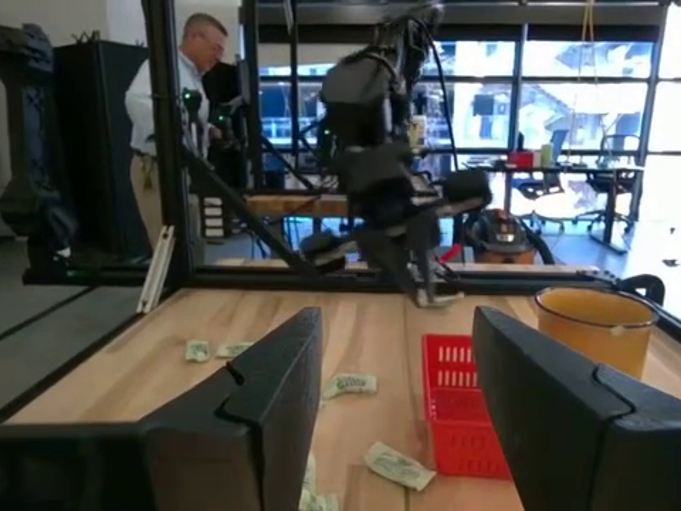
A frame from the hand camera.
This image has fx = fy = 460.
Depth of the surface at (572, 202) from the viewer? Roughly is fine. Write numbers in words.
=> Three hundred ninety-one centimetres
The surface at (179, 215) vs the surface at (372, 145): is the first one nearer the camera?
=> No
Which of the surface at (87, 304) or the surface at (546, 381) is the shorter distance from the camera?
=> The surface at (546, 381)
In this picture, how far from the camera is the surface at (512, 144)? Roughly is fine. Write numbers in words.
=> Four hundred one centimetres
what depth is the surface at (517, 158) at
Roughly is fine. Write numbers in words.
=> Three hundred eighty-five centimetres
